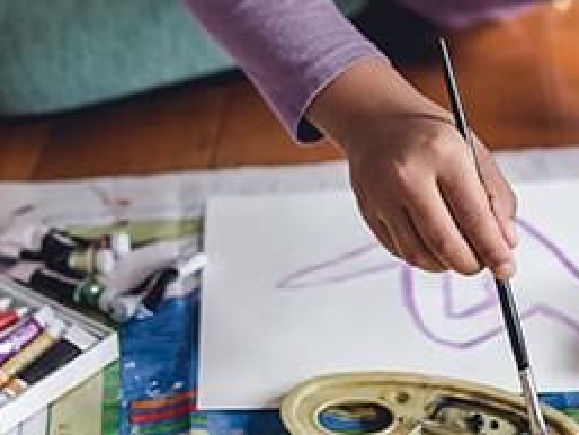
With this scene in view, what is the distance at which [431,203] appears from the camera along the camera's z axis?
58 centimetres

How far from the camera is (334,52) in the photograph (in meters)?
0.65

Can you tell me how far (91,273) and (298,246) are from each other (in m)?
0.13

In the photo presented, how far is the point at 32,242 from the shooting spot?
2.68 feet

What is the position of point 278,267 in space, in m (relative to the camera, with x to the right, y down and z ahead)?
(-0.01, 0.03, 0.79)

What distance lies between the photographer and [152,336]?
75 cm

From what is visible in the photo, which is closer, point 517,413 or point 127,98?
point 517,413

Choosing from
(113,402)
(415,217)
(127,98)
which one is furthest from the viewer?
(127,98)

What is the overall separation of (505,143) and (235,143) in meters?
0.19

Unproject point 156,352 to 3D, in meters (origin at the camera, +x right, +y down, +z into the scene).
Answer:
(-0.07, 0.08, 0.74)

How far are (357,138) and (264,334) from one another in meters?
0.17

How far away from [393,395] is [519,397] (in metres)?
0.07

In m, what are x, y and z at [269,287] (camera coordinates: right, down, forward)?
(-0.01, 0.04, 0.77)

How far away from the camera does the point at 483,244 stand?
59 cm

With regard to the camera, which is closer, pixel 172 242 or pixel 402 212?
pixel 402 212

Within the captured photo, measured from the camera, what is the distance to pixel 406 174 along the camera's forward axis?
585 mm

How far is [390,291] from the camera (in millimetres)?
766

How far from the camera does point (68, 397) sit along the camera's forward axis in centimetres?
71

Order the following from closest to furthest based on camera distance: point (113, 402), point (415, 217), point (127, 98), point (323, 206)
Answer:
1. point (415, 217)
2. point (113, 402)
3. point (323, 206)
4. point (127, 98)

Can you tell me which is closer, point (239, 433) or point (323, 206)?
point (239, 433)

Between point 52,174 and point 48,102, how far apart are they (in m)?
0.07

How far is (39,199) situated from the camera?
0.87m

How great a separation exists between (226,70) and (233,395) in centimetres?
37
